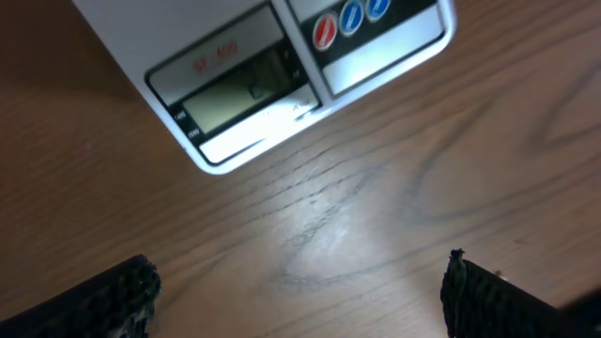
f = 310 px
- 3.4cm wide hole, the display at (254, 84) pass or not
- Yes
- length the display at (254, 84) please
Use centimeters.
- 5.1cm
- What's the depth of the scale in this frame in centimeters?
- 14.3cm
